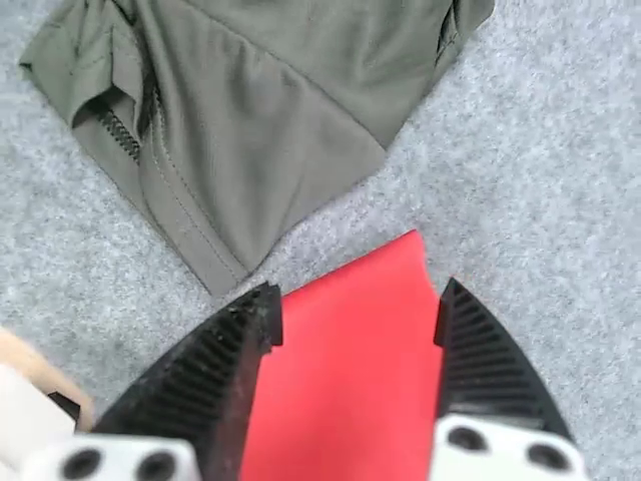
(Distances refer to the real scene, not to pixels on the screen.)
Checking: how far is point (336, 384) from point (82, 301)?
Straight line: 11.9 cm.
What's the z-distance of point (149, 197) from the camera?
The camera is 19.3 cm from point (149, 197).
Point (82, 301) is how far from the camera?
Roughly 19.3 cm.
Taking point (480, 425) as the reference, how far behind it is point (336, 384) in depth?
13.9 cm more distance.
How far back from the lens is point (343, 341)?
Somewhere near 21.6 cm.
